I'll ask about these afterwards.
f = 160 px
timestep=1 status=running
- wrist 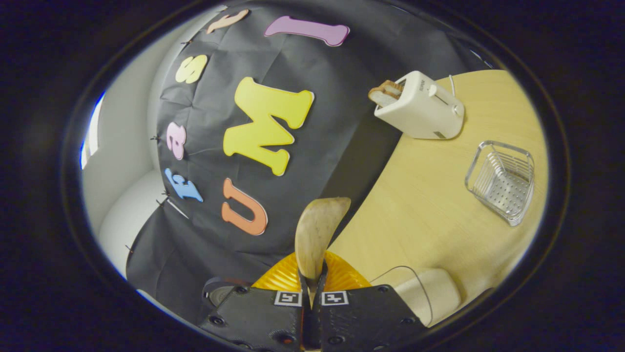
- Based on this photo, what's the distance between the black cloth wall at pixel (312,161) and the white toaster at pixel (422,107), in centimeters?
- 41.4 cm.
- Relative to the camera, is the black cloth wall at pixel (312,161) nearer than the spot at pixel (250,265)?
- Yep.
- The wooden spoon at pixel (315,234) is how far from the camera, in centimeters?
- 9.6 cm.
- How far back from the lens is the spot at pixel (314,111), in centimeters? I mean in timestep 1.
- 46.8 cm.
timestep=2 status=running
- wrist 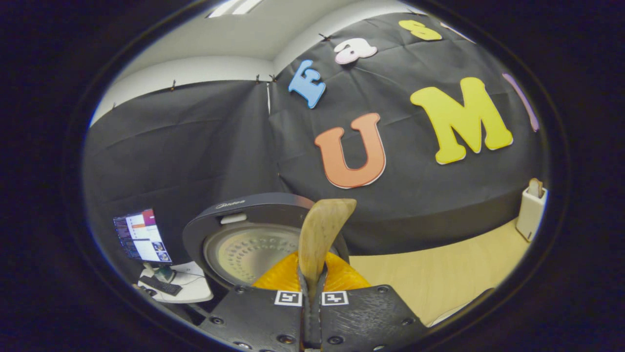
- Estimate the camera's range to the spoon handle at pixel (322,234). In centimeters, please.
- 9.6 cm.
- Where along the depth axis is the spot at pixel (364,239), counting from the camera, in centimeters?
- 67.9 cm.
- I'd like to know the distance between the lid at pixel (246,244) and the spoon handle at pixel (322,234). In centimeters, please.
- 11.7 cm.
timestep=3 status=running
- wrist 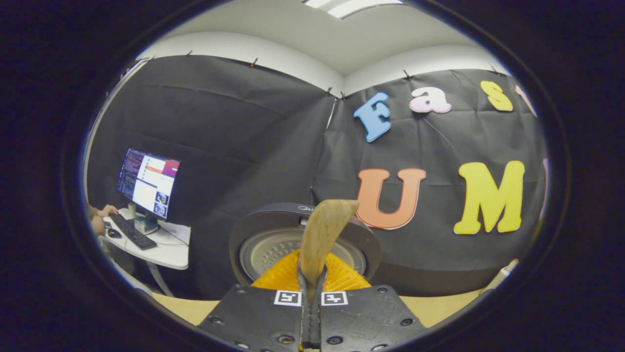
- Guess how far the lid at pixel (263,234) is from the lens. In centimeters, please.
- 16.1 cm.
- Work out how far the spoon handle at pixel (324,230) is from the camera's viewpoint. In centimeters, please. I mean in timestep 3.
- 10.0 cm.
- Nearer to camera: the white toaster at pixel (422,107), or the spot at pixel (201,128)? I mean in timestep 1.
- The white toaster at pixel (422,107).
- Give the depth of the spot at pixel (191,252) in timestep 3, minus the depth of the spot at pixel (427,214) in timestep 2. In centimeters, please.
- 22.8 cm.
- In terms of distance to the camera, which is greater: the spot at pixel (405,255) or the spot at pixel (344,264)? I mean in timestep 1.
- The spot at pixel (405,255).
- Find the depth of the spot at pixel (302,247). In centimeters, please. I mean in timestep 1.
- 9.5 cm.
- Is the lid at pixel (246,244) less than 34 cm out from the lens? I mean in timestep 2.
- Yep.
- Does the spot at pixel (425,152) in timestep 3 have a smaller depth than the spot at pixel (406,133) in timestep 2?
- Nope.
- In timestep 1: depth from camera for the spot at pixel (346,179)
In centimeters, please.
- 59.9 cm.
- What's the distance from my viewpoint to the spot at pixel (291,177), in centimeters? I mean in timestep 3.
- 97.4 cm.
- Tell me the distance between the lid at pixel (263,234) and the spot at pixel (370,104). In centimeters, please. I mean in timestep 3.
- 108.8 cm.
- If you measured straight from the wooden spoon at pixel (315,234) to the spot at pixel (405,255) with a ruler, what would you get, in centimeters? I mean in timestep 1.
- 34.0 cm.
